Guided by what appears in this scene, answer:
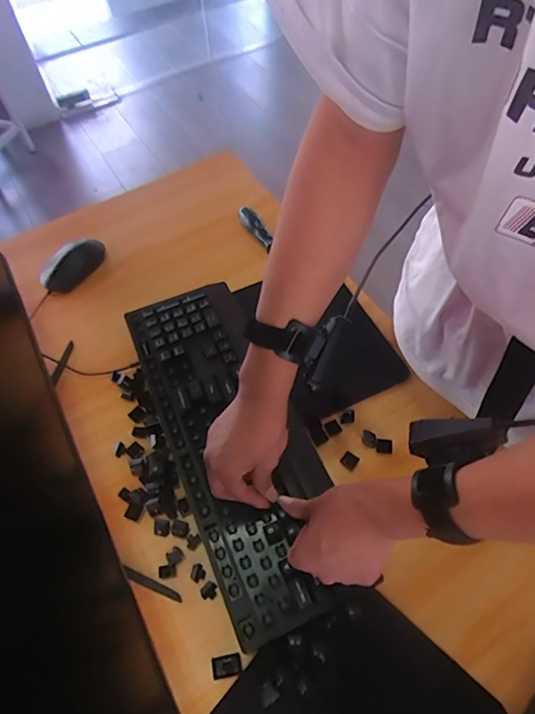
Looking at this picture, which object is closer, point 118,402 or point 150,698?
point 150,698

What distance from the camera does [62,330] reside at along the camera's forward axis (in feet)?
2.130

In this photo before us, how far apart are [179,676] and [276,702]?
0.093 m

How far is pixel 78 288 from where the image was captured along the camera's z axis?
0.706 meters

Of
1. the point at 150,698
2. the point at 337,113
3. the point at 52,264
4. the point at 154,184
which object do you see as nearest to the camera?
the point at 337,113

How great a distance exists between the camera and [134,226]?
0.769m

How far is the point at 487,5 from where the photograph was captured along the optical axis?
23.1 centimetres

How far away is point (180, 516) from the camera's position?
520mm

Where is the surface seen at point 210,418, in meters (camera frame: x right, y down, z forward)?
(-0.070, 0.075, 0.569)

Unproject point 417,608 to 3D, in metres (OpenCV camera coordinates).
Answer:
(0.147, 0.247, 0.463)

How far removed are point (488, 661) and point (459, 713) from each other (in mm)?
54

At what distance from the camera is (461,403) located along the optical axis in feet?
1.645

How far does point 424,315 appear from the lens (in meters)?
0.473

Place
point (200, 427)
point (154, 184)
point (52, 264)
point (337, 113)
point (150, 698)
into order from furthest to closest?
point (154, 184), point (52, 264), point (200, 427), point (150, 698), point (337, 113)

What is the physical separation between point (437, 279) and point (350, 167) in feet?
0.479

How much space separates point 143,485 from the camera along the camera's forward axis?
541mm

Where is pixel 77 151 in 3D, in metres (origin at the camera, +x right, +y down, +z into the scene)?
(-0.761, -0.826, 1.890)

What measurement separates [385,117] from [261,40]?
246.2 centimetres

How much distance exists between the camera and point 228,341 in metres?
0.618

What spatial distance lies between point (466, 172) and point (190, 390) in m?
0.382

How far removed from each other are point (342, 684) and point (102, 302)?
54.9 cm

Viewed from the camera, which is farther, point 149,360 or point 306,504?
point 149,360

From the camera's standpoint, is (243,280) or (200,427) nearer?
(200,427)
